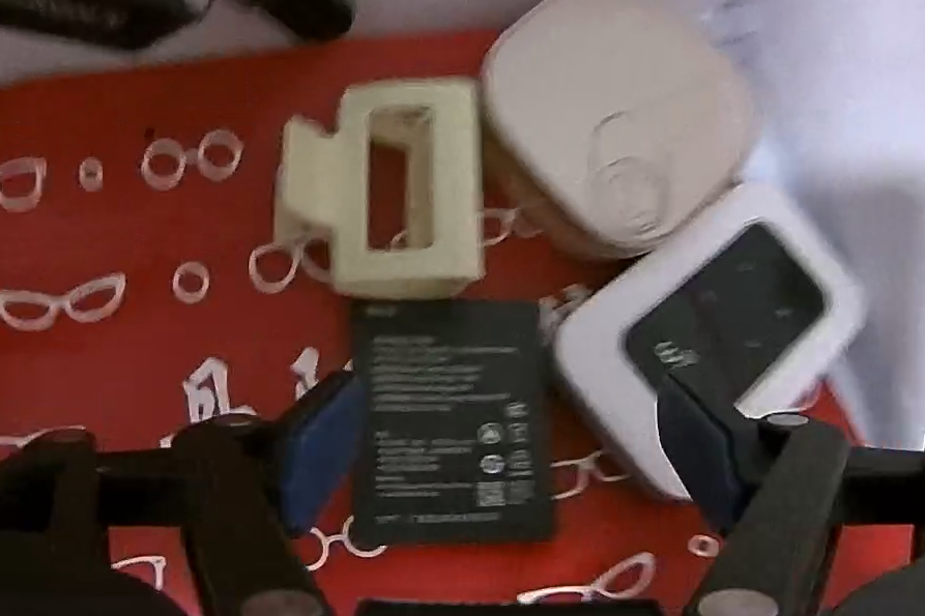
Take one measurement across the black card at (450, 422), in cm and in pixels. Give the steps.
Actual size ≈ 6.3 cm
Opposite edges: (447, 301), (453, 543)
Apparent size = sqrt((453 - 447)^2 + (543 - 301)^2) = 242 px
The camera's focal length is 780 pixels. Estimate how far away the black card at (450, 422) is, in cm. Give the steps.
Distance = focal length * actual size / apparent size = 780 * 6.3 / 242 = 20.3 cm
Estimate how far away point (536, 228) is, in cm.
22.0
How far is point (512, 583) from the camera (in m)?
0.18
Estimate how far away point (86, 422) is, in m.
0.17
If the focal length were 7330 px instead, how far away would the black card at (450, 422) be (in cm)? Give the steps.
Distance = focal length * actual size / apparent size = 7330 * 6.3 / 242 = 190.8 cm
